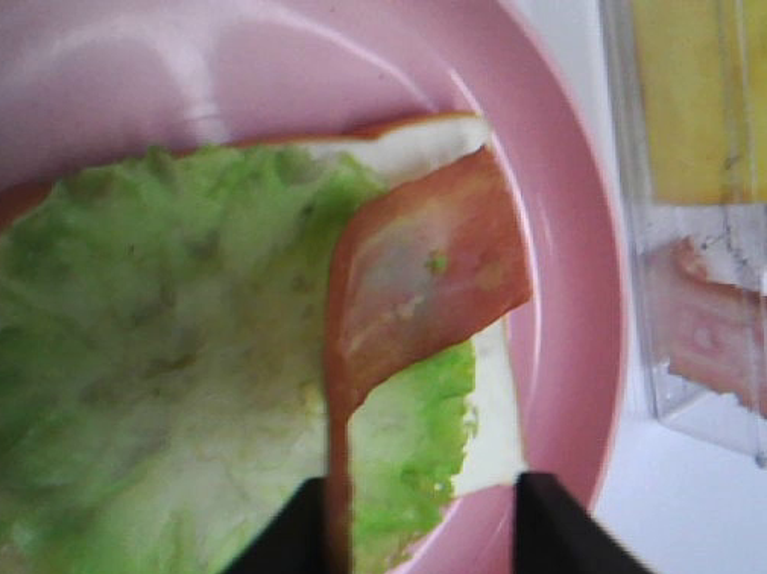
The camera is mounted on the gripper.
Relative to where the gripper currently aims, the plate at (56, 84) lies 2.8 inches left and 2.6 inches up.
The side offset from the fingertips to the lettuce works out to 2.1 inches left.
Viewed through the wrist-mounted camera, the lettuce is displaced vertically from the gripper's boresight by 0.4 inches up.
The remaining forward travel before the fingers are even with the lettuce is 0.9 inches.
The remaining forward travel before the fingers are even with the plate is 2.1 inches.
